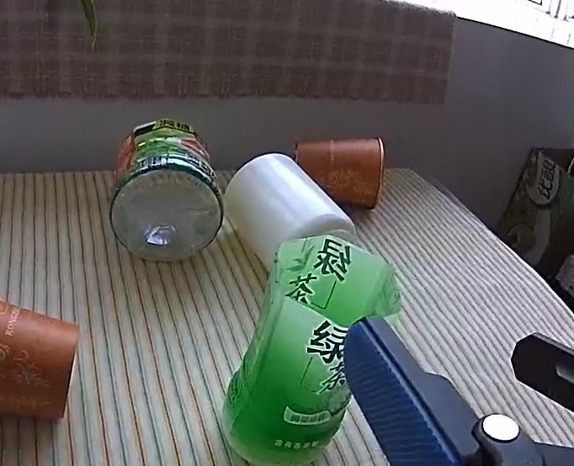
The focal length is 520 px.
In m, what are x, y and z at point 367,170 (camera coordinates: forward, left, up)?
(0.490, -0.078, 0.058)

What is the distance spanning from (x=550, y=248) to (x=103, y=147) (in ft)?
2.494

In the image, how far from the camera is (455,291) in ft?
1.472

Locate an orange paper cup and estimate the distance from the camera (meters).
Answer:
(6, 359), 0.215 meters

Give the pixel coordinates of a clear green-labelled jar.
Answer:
[166,200]

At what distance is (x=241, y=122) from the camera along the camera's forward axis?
1.850 feet

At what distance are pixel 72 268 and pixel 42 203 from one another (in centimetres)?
9.1

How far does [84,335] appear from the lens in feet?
1.010

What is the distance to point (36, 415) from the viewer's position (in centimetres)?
23.1

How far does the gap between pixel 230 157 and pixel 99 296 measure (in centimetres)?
28.2

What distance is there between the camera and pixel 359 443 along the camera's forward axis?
0.969 feet

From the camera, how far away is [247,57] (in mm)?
521

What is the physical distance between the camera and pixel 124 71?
468 millimetres

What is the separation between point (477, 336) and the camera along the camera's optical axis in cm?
40.3

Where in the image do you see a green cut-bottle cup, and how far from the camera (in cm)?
[300, 359], 21.9 cm

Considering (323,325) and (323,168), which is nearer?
(323,325)

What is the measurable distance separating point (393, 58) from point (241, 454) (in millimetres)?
497

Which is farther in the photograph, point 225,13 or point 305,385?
point 225,13

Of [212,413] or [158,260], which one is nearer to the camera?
[212,413]

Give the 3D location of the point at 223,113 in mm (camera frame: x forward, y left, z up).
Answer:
(548, 67, 128)
